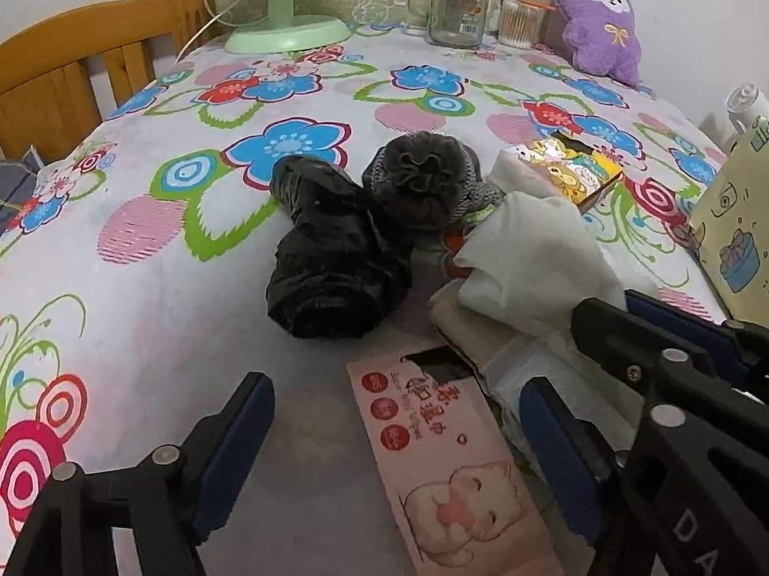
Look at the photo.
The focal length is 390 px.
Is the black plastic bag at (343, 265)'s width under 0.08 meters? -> yes
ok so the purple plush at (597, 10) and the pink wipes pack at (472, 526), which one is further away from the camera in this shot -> the purple plush
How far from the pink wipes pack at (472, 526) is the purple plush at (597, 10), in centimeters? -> 61.7 centimeters
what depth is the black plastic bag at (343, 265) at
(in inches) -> 5.2 inches
